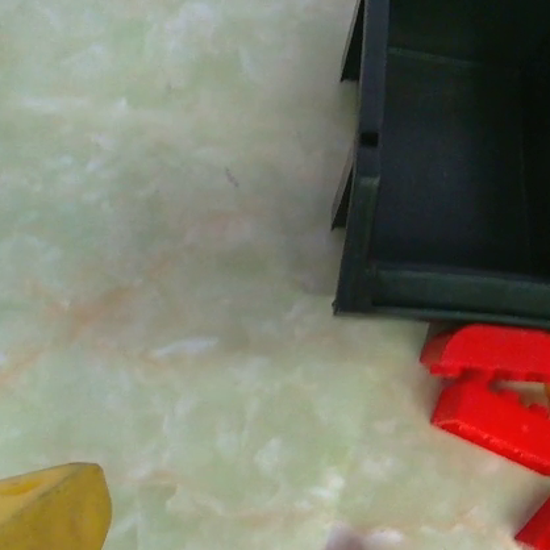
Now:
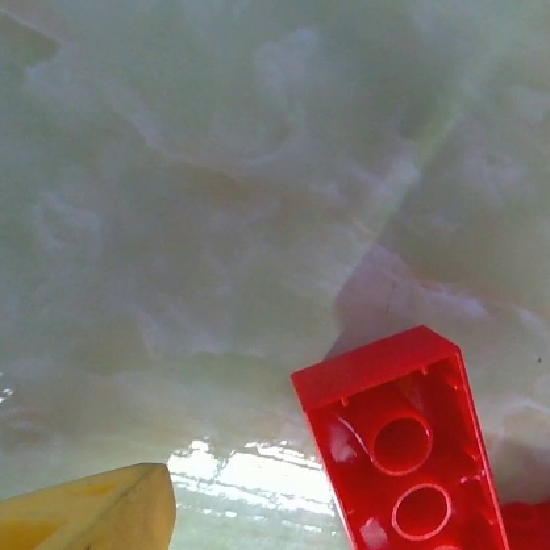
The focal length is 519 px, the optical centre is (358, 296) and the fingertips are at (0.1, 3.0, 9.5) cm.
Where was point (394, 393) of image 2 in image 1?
out of view
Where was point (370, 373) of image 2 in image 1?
out of view
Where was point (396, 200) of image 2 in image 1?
[336, 497]
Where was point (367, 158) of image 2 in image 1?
[316, 483]
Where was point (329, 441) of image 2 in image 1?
out of view
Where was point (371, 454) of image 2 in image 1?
out of view
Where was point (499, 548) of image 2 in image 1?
out of view
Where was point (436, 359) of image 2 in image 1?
out of view
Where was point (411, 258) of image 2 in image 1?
[353, 522]
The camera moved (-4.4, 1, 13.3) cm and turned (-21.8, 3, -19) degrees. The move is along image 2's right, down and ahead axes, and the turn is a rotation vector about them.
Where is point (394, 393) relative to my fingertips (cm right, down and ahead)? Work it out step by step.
In image 1: out of view, so can't triangulate
Depth ≈ 10.4 cm
Right of the camera = (x - centre x) * depth / focal length = (394 - 358) * 10.4 / 519 = 0.7 cm
Down from the camera = (y - centre y) * depth / focal length = (393 - 296) * 10.4 / 519 = 1.9 cm
From the fingertips = (right, down, depth) - fingertips = (0.7, 1.9, 10.4) - (0.1, 3.0, 9.5) = (0.6, -1.1, 0.9) cm
Between the fingers? maybe
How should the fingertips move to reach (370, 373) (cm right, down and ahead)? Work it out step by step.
In image 1: out of view, so can't triangulate
Depth ≈ 10.1 cm
Right of the camera = (x - centre x) * depth / focal length = (370 - 358) * 10.1 / 519 = 0.2 cm
Down from the camera = (y - centre y) * depth / focal length = (373 - 296) * 10.1 / 519 = 1.5 cm
From the fingertips = (right, down, depth) - fingertips = (0.2, 1.5, 10.1) - (0.1, 3.0, 9.5) = (0.1, -1.5, 0.6) cm
Between the fingers? maybe
